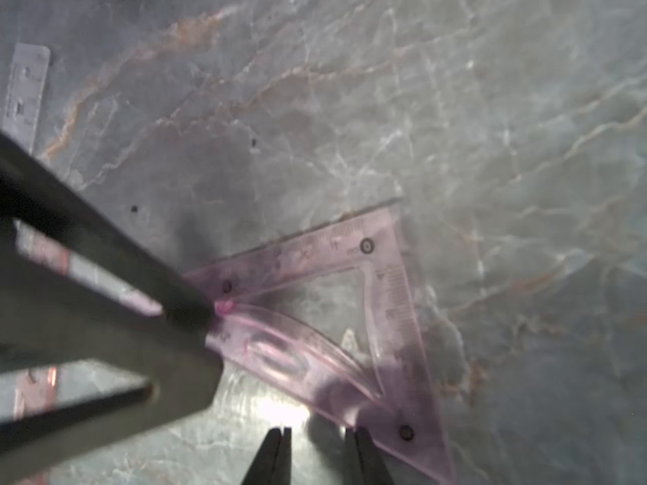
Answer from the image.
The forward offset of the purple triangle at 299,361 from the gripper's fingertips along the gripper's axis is 0.8 inches.
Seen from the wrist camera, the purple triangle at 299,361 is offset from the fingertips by 0.2 inches to the left.
